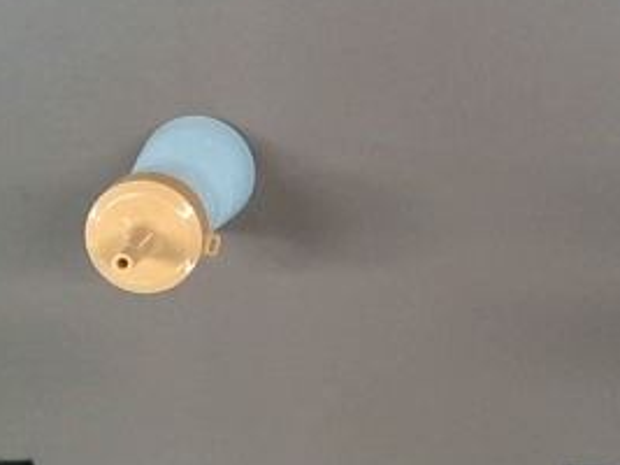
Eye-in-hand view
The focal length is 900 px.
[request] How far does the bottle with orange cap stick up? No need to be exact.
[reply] 18 centimetres
